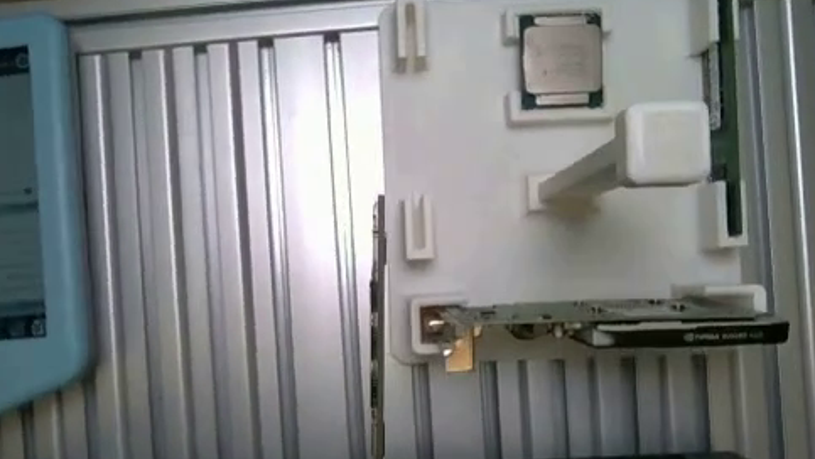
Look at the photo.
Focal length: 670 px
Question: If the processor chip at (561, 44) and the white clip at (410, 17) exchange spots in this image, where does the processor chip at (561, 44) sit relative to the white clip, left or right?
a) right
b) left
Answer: b

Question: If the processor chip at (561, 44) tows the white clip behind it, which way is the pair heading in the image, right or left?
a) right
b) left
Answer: a

